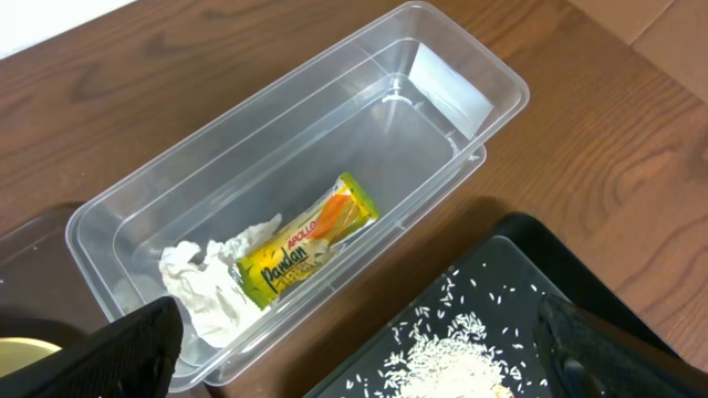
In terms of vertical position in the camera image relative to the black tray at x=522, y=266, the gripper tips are further down.
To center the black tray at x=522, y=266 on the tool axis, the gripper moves 0.152m to the right and 0.117m down.
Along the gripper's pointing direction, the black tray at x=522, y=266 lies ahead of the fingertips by 0.193m.
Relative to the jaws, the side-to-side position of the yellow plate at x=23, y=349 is 0.242m to the left.
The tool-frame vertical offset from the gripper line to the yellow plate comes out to 0.141m down.
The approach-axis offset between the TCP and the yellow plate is 0.119m.
